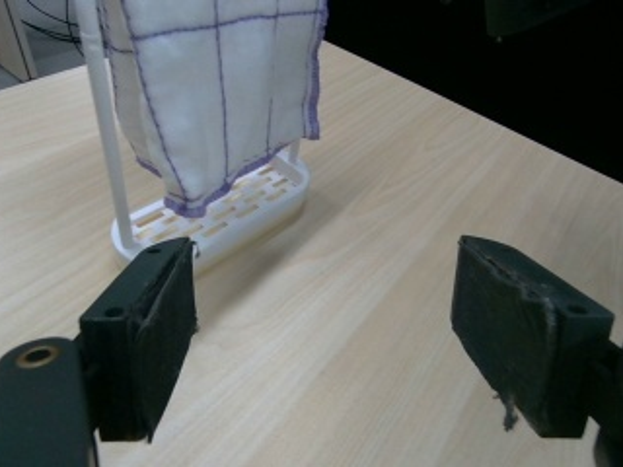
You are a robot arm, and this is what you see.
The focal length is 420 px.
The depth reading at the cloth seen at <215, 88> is 20.3 cm.
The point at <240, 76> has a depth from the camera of 21.4 cm.
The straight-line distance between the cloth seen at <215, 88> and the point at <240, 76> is 1.8 cm.
